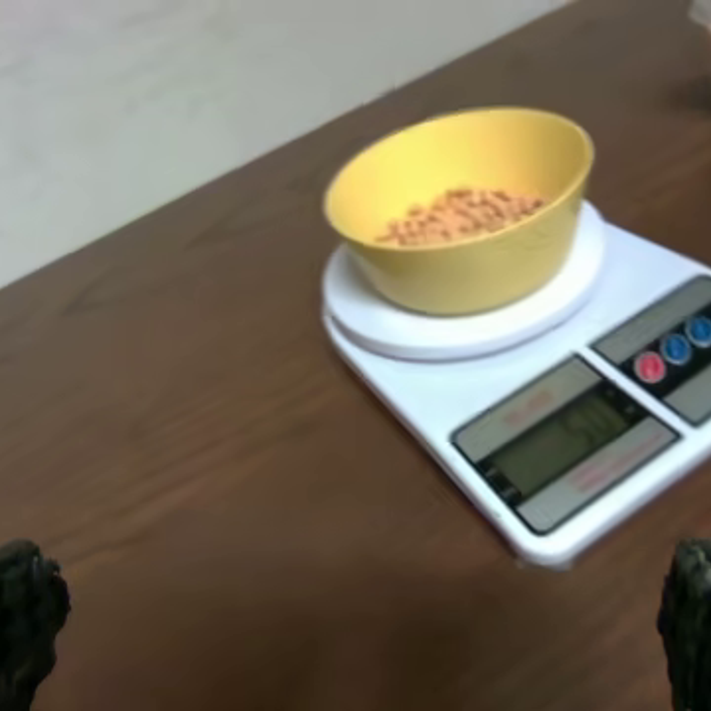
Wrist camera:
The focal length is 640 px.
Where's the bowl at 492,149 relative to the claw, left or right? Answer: right
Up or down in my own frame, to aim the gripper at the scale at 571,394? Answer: down
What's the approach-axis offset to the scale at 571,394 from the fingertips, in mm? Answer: 153 mm
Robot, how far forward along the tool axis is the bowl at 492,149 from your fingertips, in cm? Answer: 26.2 cm
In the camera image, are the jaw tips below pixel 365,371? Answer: yes
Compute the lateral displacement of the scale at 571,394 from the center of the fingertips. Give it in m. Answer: right 0.082 m
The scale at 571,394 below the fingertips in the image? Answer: no
